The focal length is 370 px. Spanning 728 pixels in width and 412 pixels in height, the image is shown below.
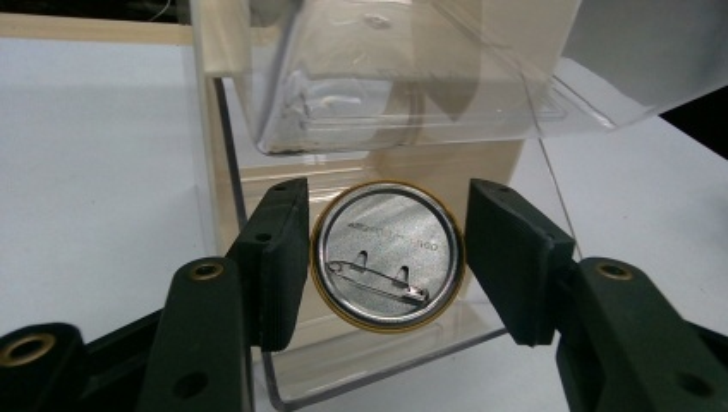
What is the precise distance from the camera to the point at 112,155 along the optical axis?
0.24 m

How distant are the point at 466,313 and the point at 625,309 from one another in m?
0.17

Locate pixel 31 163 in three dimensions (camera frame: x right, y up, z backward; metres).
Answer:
(-0.203, 0.026, -0.226)

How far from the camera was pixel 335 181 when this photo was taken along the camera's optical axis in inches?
10.60

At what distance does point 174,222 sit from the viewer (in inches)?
8.64

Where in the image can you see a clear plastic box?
[387,78]

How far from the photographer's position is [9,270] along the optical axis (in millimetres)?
180

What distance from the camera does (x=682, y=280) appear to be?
28.3 cm

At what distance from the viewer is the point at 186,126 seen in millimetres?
281

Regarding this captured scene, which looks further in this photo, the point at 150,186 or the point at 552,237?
the point at 150,186

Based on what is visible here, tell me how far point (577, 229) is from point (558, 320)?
255 mm

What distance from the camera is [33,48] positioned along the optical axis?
12.01 inches

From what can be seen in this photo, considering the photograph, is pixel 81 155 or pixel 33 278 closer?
pixel 33 278

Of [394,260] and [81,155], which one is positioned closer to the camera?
[394,260]

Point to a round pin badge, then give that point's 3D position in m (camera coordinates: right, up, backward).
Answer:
(387, 253), at (0.006, -0.013, -0.104)

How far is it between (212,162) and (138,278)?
117 mm

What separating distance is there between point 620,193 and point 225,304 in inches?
15.49

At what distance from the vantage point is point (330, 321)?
7.66 inches

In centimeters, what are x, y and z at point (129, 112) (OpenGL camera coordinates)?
(-17.6, 7.1, -27.8)
